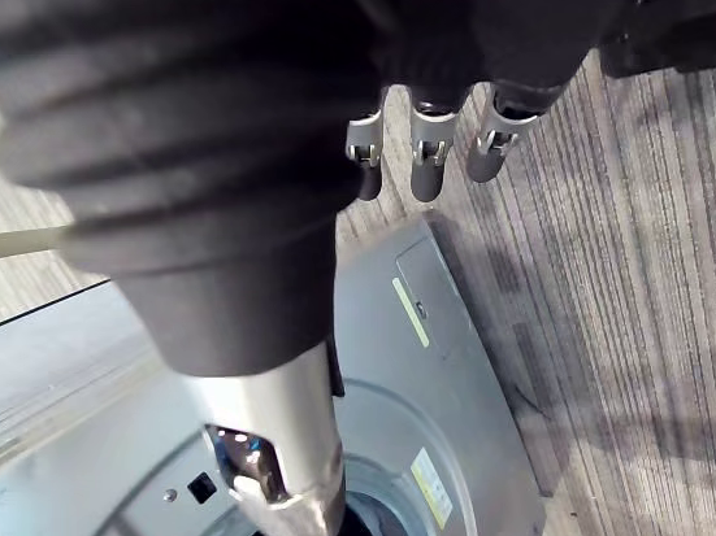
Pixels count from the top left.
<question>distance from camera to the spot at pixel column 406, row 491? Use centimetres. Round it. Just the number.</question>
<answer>40</answer>
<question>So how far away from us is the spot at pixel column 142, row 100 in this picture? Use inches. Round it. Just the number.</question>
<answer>2</answer>
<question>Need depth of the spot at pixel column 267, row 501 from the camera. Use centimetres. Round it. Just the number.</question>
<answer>7</answer>
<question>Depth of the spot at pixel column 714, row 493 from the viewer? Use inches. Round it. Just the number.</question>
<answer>18</answer>
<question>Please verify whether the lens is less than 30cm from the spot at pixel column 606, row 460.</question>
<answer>no</answer>
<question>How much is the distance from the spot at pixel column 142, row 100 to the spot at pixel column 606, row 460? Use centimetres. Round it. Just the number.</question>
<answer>67</answer>
